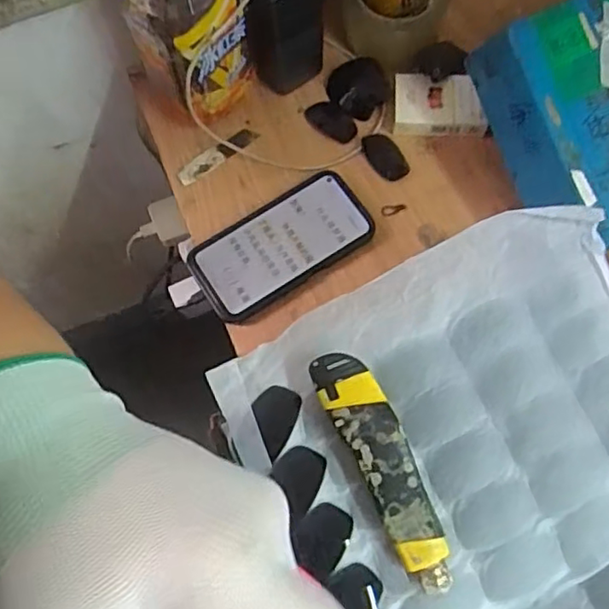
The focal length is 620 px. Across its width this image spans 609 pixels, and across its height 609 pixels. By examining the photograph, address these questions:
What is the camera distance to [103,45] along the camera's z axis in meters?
0.606

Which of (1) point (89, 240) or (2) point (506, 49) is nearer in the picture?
(2) point (506, 49)

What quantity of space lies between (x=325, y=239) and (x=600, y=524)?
0.311 m

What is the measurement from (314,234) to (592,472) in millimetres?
297

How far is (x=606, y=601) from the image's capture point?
1.268ft

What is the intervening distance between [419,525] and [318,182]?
32.6cm

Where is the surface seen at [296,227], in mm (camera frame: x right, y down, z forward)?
(-7, -71, 567)

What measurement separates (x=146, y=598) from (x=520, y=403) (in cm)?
31.3

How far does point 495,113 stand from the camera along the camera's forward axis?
0.525 meters

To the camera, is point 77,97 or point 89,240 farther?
point 89,240

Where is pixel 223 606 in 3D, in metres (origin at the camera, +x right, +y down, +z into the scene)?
(-0.021, 0.079, 0.160)

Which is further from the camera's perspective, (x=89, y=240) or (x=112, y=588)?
(x=89, y=240)

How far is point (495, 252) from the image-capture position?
410 millimetres

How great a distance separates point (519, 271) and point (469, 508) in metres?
0.159

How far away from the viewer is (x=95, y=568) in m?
0.163

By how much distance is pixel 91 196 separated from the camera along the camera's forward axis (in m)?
0.830

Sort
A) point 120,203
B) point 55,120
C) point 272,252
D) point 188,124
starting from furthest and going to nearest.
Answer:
point 120,203
point 55,120
point 188,124
point 272,252

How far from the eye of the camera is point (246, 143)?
1.988 ft

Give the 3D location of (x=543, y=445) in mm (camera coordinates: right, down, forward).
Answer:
(158, 93, 405)

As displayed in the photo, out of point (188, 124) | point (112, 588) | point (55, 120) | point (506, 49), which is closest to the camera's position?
point (112, 588)

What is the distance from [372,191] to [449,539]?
1.078 feet

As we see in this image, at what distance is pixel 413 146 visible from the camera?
60.1cm

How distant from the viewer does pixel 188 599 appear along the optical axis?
0.161 m
